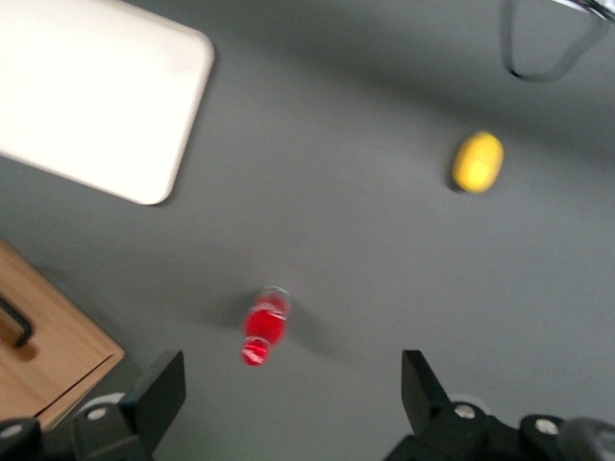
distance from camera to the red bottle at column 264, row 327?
Maybe 0.468 m.
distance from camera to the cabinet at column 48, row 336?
Maybe 0.519 m.
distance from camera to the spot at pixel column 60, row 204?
Maybe 0.578 m.
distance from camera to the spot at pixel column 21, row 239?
Maybe 0.586 m.
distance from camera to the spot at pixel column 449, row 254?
Maybe 0.595 m.
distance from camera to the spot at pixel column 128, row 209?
Maybe 0.581 m.
